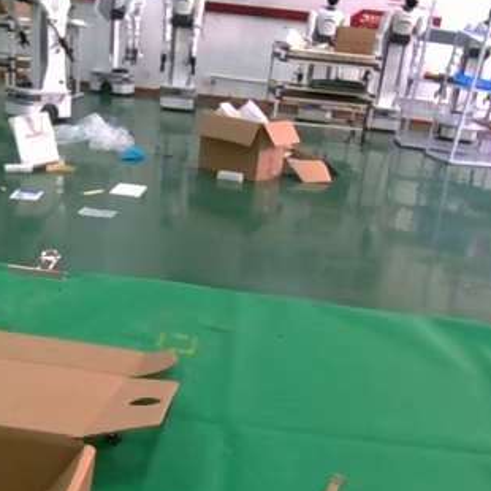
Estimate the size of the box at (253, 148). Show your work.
Actual span ≈ 57.2 cm
Opposite edges: (200, 143), (284, 152)
Span in pixels = √((284 - 200)² + (152 - 143)²) = 84 px
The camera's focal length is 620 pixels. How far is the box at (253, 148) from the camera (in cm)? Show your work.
Distance = focal length · actual span / span in pixels = 620 · 57.2 / 84 = 422.2 cm
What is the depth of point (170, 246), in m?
3.032
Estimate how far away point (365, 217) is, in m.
3.736
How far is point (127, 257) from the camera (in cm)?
284.9
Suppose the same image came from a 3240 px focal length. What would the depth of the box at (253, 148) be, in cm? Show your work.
Distance = focal length · actual span / span in pixels = 3240 · 57.2 / 84 = 2206.3 cm
